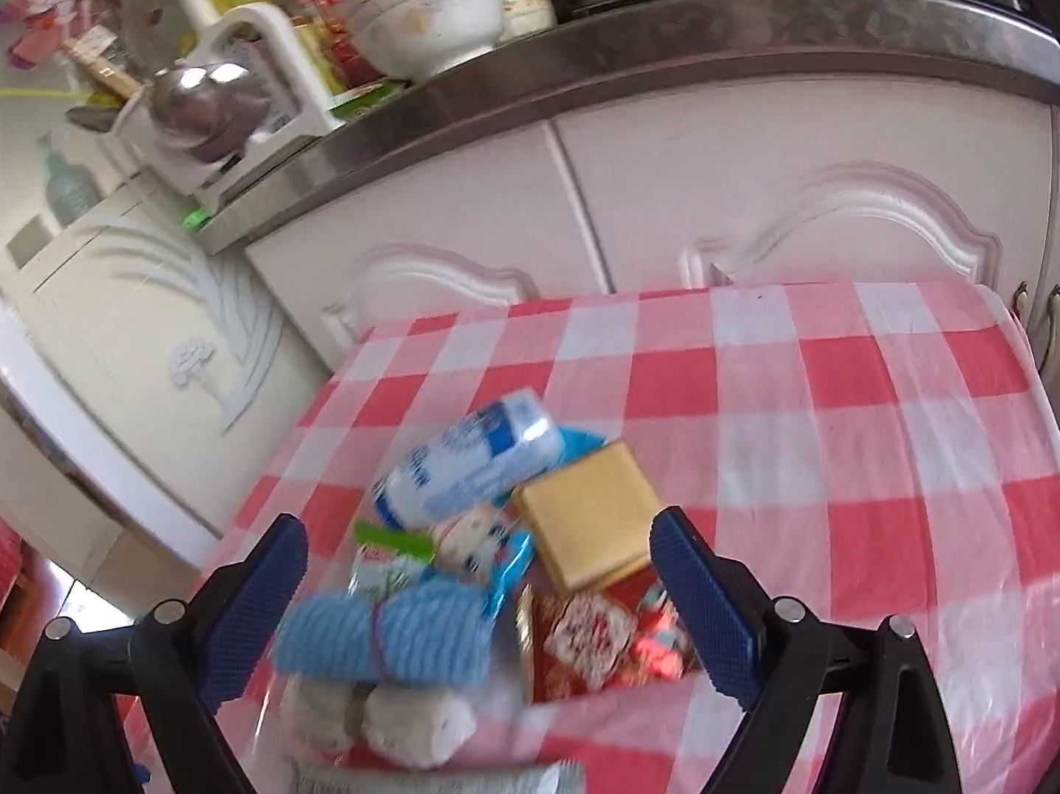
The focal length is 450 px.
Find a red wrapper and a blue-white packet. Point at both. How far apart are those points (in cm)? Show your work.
Red wrapper: pixel (602, 640), depth ≈ 15.2 cm
Blue-white packet: pixel (466, 460), depth ≈ 20.6 cm
Offset across the image ≈ 8.4 cm
Depth offset = 20.6 − 15.2 = 5.4 cm
Straight-line distance = √(offset across the image² + depth offset²) = √(8.4² + 5.4²) = 10.0 cm
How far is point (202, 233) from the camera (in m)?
0.456
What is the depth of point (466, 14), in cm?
24.4
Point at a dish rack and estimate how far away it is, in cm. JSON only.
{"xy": [303, 73], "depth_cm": 28.2}
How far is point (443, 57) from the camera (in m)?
0.268
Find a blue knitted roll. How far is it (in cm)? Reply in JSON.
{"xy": [384, 636], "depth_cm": 15.7}
